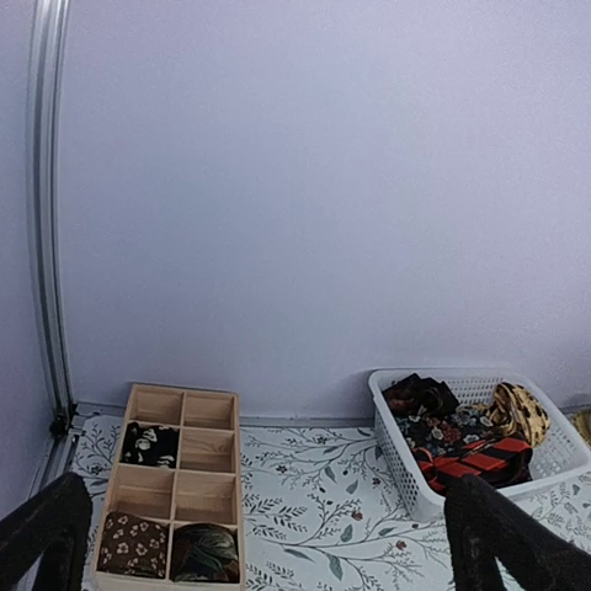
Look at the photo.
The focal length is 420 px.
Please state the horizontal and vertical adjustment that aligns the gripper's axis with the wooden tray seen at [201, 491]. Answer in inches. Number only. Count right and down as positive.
-3.2, 13.5
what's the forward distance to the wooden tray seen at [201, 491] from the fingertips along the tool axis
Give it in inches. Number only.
10.2
